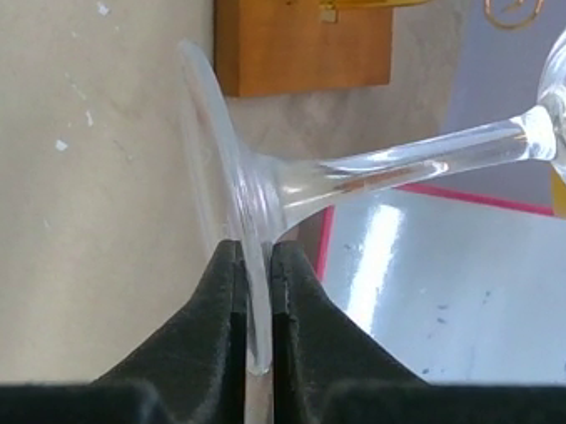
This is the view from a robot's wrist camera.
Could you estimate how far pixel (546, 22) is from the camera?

Approximately 78.0 cm

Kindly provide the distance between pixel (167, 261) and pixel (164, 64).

Approximately 11.3 cm

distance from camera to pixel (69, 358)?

Approximately 36.7 cm

